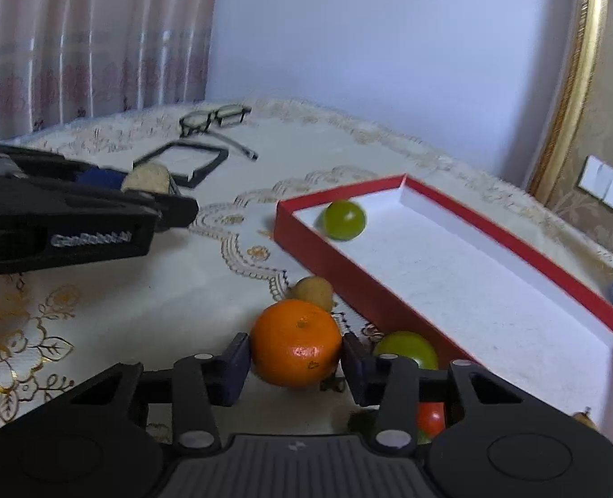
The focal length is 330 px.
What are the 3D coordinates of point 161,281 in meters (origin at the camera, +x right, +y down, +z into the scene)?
(-0.096, 0.021, 0.207)

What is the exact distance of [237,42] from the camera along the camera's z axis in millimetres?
1084

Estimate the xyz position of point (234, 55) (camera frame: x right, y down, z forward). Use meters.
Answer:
(-0.269, -0.745, 1.116)

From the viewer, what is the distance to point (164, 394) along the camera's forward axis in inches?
3.16

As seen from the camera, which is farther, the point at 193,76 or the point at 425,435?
the point at 193,76

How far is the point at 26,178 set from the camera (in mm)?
95

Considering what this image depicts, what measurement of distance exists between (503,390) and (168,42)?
1.377m

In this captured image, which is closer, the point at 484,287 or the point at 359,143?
the point at 484,287

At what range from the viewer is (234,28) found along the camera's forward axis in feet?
3.478

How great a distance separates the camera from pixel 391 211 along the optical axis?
1.148 feet

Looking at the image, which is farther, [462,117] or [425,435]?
[462,117]

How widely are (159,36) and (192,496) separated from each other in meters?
1.358

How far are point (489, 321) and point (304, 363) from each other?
183 millimetres

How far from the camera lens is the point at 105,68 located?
82.9cm

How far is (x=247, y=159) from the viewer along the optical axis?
41.2 cm

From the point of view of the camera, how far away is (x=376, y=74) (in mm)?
913

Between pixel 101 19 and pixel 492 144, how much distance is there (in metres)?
1.241

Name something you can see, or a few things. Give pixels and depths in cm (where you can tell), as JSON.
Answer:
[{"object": "small brown fruit", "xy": [312, 292], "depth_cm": 19.7}, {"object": "red tomato", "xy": [432, 417], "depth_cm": 12.8}, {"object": "green fruit", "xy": [407, 351]}]
